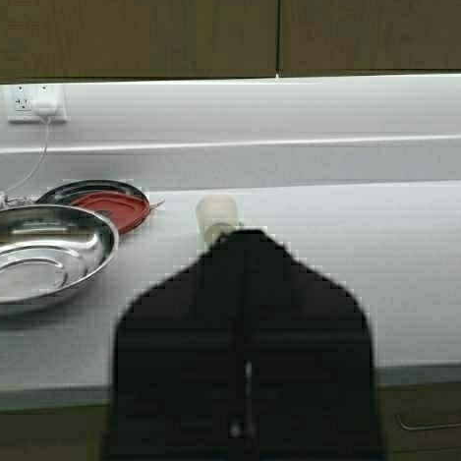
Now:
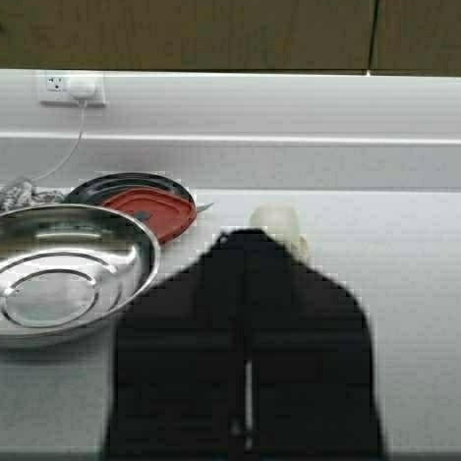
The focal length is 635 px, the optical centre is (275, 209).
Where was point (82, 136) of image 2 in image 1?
[47, 149]
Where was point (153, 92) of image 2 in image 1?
[108, 109]
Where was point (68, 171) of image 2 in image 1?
[35, 181]
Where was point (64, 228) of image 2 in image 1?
[35, 224]
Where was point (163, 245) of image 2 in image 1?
[122, 235]
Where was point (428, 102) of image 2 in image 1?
[343, 106]
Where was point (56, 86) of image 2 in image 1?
[23, 107]
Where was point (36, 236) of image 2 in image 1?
[12, 232]
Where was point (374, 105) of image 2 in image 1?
[297, 110]
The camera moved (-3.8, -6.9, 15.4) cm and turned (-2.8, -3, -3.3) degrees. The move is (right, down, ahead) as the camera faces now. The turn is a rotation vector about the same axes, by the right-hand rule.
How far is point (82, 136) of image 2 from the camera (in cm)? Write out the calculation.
In image 1: (47, 149)
Lens distortion: small
Corrected for the turn = (47, 149) rotated by (2.8, 3, 3.3) degrees = (87, 107)
Shift in y = 107 - 136 = -29 px
Pixels from centre = 107 - 209 = -102 px
Depth = (focal length × move down - pixels from centre × move ahead) / shift = (635 × (-6.9) - (-102) × 15.4) / (-29) = (-4381.5 - (-1570.8)) / (-29) = -2810.7 / (-29) = 96.9 cm
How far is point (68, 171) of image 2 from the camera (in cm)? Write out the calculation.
In image 1: (35, 181)
Lens distortion: small
Corrected for the turn = (35, 181) rotated by (2.8, 3, 3.3) degrees = (74, 138)
Shift in y = 138 - 171 = -33 px
Pixels from centre = 138 - 209 = -71 px
Depth = (focal length × move down - pixels from centre × move ahead) / shift = (635 × (-6.9) - (-71) × 15.4) / (-33) = (-4381.5 - (-1093.4)) / (-33) = -3288.1 / (-33) = 99.6 cm
